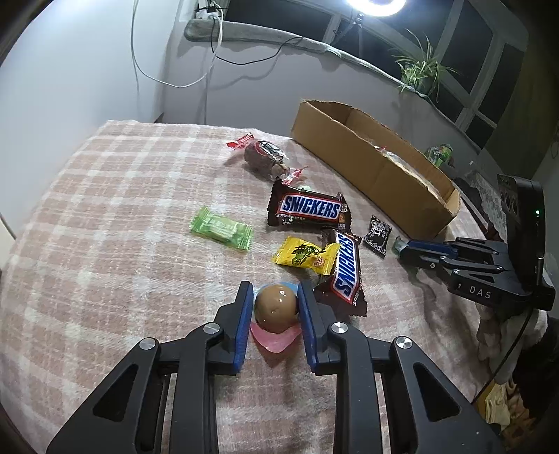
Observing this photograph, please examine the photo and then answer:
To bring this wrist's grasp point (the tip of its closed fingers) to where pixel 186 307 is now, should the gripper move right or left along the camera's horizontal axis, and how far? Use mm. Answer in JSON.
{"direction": "left", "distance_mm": 53}

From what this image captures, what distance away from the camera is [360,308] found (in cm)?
13.0

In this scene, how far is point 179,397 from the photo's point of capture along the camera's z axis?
4.3 cm

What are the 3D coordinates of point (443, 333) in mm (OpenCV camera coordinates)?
(166, 100, 147)

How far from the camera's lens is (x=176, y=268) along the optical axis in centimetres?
13.0

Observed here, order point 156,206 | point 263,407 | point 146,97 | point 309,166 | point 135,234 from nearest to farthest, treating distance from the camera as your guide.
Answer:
point 263,407, point 135,234, point 156,206, point 309,166, point 146,97

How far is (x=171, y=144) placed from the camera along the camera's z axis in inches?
8.63

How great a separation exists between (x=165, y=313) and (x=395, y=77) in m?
0.926

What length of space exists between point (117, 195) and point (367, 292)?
0.232 m

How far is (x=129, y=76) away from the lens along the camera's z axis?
26.3 cm

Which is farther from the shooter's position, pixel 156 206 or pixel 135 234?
pixel 156 206

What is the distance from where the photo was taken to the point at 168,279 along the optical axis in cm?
12.3

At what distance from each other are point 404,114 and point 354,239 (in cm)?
81.2

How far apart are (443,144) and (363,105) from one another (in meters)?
0.528

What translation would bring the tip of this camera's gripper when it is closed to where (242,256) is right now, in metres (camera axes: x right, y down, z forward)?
(-0.024, -0.017, 0.023)

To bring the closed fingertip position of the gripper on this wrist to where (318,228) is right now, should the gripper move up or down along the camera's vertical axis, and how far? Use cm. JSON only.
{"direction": "up", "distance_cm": 3.9}

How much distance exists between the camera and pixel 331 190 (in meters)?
0.241

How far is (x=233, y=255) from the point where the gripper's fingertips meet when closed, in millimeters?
41

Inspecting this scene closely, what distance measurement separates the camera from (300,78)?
54.6cm

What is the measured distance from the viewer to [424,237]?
0.211 m

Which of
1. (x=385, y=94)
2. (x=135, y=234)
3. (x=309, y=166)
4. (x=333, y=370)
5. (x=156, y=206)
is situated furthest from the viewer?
(x=385, y=94)

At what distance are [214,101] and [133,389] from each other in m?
0.721

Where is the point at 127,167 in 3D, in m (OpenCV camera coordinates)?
(-0.153, -0.067, 0.177)

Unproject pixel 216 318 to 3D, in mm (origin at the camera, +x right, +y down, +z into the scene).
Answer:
(-26, 38, 88)

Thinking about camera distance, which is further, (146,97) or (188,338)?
(146,97)

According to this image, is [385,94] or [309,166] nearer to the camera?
[309,166]

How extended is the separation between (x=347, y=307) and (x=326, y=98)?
699 mm
